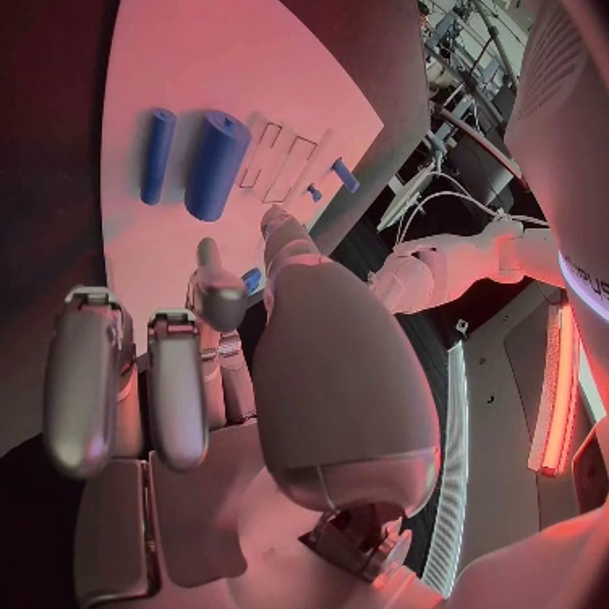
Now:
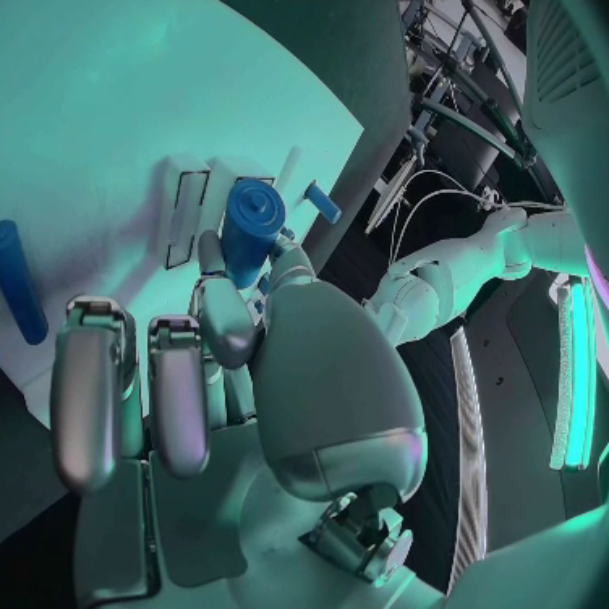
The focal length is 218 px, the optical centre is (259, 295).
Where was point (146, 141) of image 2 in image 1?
[249, 97]
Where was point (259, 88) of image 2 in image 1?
[315, 81]
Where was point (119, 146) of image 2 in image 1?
[234, 94]
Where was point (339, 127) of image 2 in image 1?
[362, 119]
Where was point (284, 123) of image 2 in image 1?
[326, 108]
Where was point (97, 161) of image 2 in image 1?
[221, 98]
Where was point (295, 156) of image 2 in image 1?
[329, 134]
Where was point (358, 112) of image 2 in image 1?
[380, 111]
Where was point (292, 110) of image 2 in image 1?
[332, 100]
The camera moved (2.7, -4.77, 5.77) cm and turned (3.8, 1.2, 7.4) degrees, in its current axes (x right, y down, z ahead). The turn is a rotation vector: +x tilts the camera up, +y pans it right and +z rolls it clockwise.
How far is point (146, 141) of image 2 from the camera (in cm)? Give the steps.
In image 1: (249, 97)
Lens distortion: too large to triangulate
Depth by eye ~ 8.2 cm
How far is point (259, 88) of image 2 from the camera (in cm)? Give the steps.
In image 1: (315, 81)
Lens distortion: too large to triangulate
Depth by eye ~ 10.8 cm
